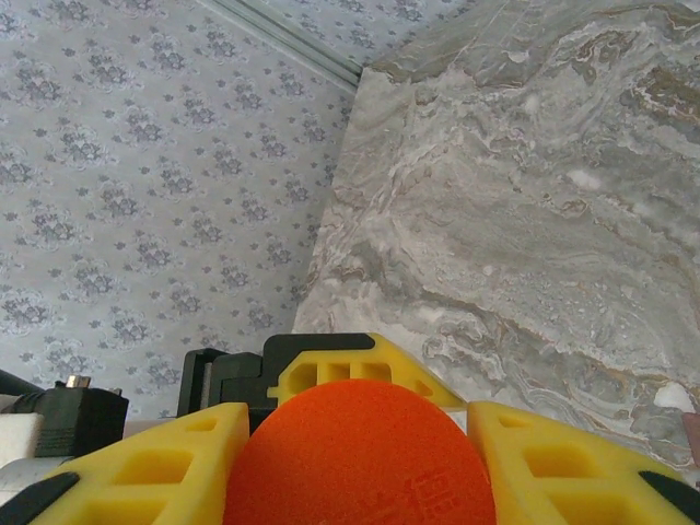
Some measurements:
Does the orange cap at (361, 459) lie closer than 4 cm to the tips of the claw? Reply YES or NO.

YES

